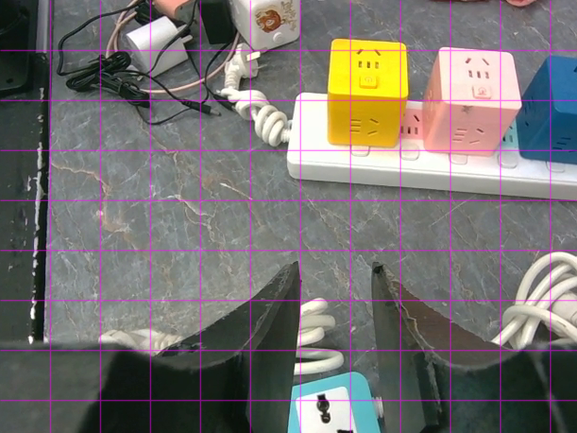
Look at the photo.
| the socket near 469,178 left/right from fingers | Right 0.110 m. |
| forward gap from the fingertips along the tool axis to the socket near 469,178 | 0.164 m. |
